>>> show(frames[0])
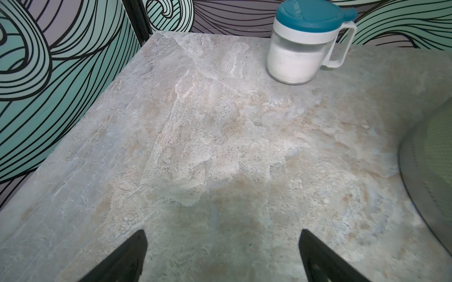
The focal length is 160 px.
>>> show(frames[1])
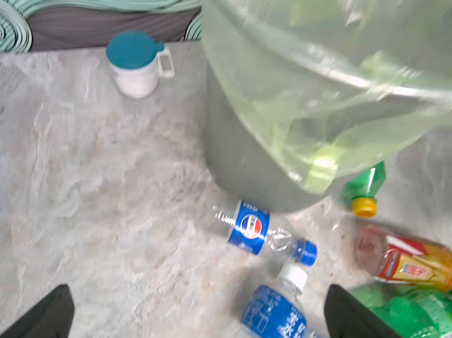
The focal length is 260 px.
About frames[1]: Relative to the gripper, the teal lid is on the left.
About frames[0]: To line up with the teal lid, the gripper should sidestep right.
